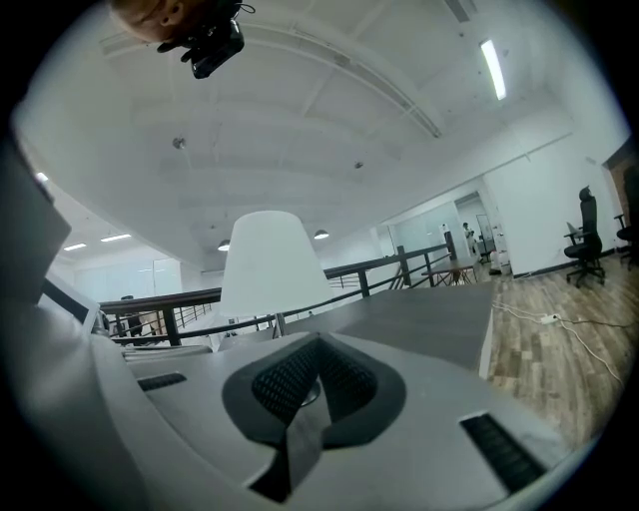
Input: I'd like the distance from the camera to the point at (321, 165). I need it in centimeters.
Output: The depth is 344.2 centimeters.
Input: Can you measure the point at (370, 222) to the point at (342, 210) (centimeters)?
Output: The distance is about 139.4 centimeters.
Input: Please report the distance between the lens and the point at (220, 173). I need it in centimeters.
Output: 278.5 centimeters, roughly.
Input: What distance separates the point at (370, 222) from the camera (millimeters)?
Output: I'd estimate 4567 millimeters.
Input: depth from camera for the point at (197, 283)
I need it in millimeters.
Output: 5407 millimeters from the camera.
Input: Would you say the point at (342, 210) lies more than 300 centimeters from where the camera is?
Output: Yep.
